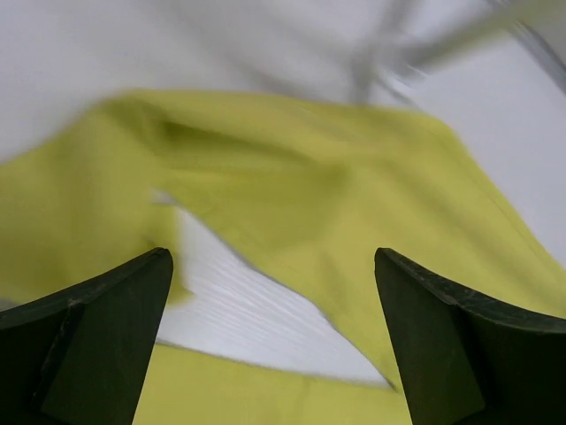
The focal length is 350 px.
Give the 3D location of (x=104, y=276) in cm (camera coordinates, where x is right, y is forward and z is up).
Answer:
(-5.7, 10.7, -1.8)

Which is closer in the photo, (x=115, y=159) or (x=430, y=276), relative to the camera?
(x=430, y=276)

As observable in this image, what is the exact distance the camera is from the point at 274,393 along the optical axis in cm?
30.7

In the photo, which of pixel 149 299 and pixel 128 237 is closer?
pixel 149 299

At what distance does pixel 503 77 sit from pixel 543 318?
39.7 centimetres

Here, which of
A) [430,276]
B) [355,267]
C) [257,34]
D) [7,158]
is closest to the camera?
[430,276]

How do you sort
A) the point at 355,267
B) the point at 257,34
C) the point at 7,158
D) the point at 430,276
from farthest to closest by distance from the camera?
the point at 355,267, the point at 257,34, the point at 7,158, the point at 430,276

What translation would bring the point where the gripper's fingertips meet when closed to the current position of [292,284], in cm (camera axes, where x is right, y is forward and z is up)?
(1.2, 15.9, -4.3)

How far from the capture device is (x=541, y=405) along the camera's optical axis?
0.06 metres

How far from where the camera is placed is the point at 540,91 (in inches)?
15.61

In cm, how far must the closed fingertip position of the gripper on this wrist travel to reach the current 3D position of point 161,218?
15.1

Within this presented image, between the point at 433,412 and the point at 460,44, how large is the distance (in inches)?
9.93

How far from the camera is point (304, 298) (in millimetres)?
313

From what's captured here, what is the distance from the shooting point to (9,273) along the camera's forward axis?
0.766ft

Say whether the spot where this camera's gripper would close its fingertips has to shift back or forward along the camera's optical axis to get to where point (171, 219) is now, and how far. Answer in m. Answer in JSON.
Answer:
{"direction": "forward", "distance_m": 0.122}

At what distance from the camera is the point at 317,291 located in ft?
1.04

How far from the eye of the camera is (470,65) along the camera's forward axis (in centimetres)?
36.1

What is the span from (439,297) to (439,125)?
30.8 centimetres

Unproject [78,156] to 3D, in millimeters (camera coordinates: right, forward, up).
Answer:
(-150, 248, 44)

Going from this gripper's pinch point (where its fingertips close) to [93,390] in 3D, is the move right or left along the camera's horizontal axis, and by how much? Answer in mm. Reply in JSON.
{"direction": "left", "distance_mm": 45}

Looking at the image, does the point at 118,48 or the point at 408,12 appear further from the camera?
the point at 408,12

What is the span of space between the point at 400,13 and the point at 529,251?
303mm

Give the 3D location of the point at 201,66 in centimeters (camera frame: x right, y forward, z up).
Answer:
(-6.7, 27.2, 11.9)

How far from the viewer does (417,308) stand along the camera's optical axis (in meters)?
0.10

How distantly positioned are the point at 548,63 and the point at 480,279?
0.26 meters

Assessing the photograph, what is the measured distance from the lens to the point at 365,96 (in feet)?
1.04

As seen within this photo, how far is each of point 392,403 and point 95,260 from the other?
0.31 meters
